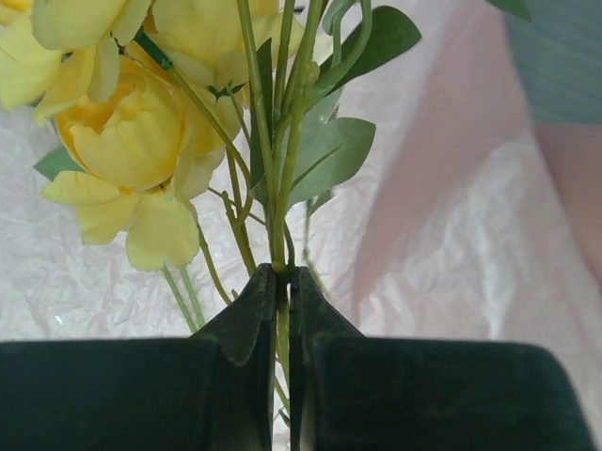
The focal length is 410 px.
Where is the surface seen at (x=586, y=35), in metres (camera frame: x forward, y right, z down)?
(0.443, 0.306, -0.204)

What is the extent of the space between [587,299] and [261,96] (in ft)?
0.744

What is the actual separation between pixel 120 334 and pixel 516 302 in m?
0.312

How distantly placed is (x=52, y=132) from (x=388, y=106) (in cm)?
28.7

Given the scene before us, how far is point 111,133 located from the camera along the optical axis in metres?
0.115

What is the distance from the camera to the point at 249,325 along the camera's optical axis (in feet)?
0.290

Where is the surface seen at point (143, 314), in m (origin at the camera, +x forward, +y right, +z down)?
(0.350, -0.138, 0.078)

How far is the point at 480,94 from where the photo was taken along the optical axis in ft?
0.968

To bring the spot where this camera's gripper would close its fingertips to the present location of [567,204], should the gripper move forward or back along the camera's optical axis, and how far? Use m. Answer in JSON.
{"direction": "forward", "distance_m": 0.088}

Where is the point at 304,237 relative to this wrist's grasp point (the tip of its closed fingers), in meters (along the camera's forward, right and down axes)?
(0.238, 0.010, -0.008)

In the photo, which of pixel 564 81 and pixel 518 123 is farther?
pixel 564 81

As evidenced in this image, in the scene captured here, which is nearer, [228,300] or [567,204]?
[567,204]

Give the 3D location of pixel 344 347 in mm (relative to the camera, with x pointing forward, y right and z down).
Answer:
(33, 4, 10)

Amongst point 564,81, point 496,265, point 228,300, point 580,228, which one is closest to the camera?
point 580,228

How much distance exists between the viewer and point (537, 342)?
270 mm

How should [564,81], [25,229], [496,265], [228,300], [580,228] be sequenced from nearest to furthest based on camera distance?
[580,228] → [496,265] → [25,229] → [228,300] → [564,81]

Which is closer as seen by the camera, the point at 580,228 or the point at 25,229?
the point at 580,228

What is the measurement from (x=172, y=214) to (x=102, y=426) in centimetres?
10.8

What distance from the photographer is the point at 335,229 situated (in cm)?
39.5

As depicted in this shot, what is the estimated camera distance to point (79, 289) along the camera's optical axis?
1.068 feet

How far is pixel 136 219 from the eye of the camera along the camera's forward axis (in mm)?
132

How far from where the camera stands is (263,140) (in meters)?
0.114

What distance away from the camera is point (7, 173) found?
299 millimetres

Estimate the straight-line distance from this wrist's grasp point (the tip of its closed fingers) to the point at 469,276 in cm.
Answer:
19.8

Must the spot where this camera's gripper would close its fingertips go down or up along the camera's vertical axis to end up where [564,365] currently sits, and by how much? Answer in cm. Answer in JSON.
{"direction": "down", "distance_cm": 6.8}

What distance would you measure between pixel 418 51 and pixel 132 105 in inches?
12.81

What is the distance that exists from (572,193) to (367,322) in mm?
201
